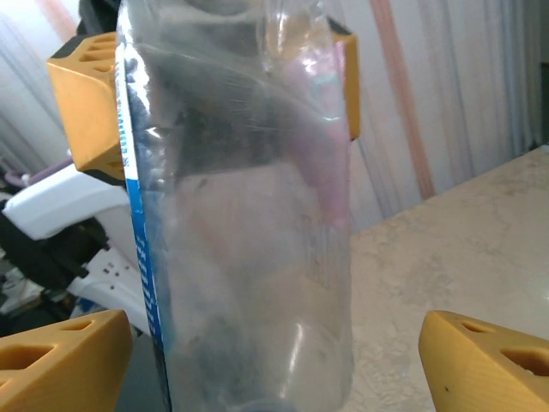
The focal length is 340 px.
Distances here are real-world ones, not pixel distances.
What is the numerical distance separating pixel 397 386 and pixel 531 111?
66.2cm

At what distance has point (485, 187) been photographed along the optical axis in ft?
2.33

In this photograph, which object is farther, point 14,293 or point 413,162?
point 14,293

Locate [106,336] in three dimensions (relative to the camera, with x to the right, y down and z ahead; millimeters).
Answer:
(-41, 33, 83)

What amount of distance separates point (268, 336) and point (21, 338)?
0.06 metres

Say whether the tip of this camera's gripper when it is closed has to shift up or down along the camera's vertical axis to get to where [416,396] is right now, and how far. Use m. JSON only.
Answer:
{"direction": "down", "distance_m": 0.226}

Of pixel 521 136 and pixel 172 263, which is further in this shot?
pixel 521 136

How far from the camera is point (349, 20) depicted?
626 millimetres

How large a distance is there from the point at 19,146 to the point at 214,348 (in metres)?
0.75

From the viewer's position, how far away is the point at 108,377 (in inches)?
3.29

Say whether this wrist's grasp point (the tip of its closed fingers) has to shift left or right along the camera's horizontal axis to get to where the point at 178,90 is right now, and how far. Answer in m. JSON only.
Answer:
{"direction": "left", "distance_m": 0.020}

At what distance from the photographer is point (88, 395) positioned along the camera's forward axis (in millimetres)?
75

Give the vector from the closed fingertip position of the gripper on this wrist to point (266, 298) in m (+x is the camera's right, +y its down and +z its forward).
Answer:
(-0.002, -0.011, -0.013)

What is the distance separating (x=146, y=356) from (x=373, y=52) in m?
0.77

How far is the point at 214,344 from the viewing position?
0.257ft

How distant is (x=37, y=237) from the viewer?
14.94 inches

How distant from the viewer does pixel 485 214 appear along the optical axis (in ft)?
2.14

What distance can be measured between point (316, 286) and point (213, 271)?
27 millimetres

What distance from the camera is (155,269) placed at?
73 mm

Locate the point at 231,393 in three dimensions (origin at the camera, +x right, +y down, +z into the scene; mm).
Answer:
(-10, 46, 82)

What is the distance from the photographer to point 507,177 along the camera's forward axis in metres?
0.71

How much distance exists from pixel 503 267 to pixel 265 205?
61.3 centimetres

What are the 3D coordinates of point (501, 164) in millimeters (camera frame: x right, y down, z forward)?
(559, -97, 818)

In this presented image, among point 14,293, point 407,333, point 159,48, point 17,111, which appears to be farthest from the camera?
point 14,293

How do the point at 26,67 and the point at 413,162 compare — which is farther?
the point at 413,162

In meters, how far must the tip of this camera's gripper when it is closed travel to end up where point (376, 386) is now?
0.48

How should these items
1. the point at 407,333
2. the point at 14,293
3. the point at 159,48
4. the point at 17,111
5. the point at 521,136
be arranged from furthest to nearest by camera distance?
the point at 14,293, the point at 521,136, the point at 17,111, the point at 407,333, the point at 159,48
